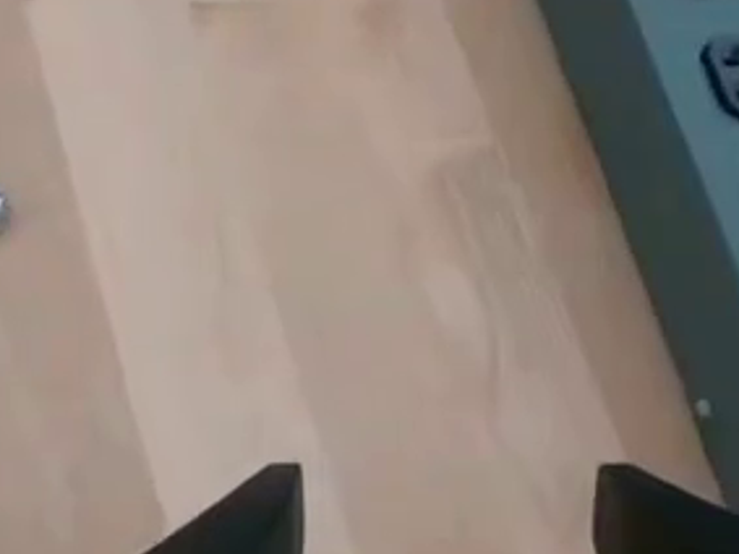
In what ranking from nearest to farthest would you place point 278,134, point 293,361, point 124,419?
1. point 124,419
2. point 293,361
3. point 278,134

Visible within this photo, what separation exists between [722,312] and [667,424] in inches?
1.57

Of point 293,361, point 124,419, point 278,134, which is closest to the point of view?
point 124,419

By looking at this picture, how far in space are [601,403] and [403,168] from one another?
97 mm

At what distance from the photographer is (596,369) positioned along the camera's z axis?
0.268 m

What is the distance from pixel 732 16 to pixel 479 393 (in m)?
0.159

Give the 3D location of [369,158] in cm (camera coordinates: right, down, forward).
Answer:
(0.0, -3.7, 27.1)

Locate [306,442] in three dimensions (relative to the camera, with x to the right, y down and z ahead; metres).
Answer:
(-0.017, 0.045, 0.227)

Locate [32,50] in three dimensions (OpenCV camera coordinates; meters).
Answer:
(-0.096, -0.064, 0.247)

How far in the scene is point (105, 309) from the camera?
0.223 metres

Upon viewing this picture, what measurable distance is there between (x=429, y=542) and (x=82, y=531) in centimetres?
9.1

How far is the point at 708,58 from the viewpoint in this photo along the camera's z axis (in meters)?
0.281

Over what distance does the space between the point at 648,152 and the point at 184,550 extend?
0.239 meters

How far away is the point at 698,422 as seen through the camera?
0.271 m

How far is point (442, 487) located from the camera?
235mm

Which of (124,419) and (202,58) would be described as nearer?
(124,419)

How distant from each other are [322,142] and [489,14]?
91 millimetres

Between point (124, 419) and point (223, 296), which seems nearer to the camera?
point (124, 419)

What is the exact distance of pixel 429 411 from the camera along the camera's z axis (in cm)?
24.3

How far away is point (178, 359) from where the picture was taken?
8.84 inches

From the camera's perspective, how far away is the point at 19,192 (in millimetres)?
228

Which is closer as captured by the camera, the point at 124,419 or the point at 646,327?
the point at 124,419

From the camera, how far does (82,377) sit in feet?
0.703
